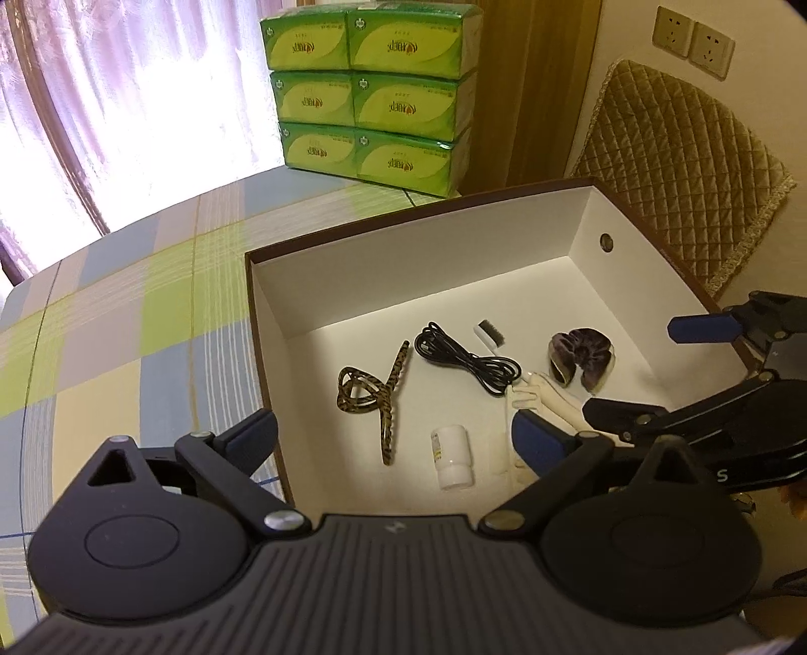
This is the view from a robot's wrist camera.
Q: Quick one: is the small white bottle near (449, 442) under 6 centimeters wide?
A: Yes
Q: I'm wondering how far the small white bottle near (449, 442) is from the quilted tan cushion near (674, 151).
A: 64.1 centimeters
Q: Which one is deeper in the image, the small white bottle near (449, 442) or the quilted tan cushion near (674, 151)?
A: The quilted tan cushion
